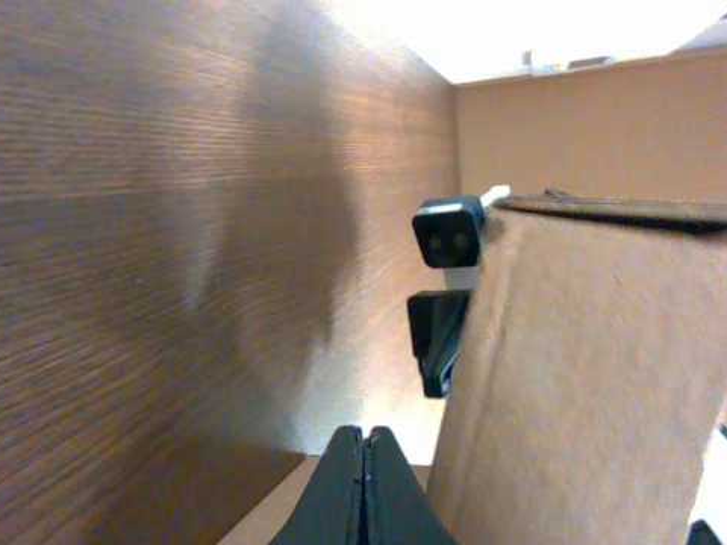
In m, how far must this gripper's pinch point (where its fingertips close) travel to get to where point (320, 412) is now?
0.242

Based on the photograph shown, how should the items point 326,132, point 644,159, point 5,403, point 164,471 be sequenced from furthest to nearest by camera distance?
point 644,159
point 326,132
point 164,471
point 5,403

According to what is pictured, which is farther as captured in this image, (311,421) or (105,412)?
(311,421)

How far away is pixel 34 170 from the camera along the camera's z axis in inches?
5.81

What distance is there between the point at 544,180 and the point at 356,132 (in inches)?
23.89

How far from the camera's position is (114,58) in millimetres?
178

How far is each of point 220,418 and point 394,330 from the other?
0.287m

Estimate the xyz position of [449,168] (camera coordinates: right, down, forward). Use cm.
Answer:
(14.5, -17.5, 83.1)

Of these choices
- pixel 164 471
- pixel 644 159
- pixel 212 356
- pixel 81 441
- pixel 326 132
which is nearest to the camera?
pixel 81 441

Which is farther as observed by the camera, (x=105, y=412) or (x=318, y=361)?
(x=318, y=361)

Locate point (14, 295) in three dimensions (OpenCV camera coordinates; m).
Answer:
(-0.100, 0.007, 0.141)

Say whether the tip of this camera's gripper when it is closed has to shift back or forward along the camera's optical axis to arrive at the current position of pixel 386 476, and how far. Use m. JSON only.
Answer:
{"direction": "back", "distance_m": 0.024}

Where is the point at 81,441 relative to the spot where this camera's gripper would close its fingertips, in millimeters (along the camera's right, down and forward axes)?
(-92, 21, 63)

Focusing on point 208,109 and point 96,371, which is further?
point 208,109

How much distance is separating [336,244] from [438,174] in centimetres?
41.8

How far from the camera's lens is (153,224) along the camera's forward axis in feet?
0.633

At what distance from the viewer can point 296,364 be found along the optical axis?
298mm

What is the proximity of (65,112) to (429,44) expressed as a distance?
0.544 meters

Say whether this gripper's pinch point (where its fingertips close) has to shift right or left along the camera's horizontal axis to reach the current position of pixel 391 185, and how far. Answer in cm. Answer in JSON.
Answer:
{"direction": "right", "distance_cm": 2.9}

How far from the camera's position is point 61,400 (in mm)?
153

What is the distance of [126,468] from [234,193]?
0.431 ft

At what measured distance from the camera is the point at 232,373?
0.779ft

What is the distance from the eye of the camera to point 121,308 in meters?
0.177

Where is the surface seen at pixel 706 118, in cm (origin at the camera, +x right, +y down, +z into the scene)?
(58.1, -26.1, 81.8)

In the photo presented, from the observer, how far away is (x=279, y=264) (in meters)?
0.285

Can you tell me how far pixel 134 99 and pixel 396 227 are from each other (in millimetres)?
353

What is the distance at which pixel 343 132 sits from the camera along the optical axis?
1.263ft
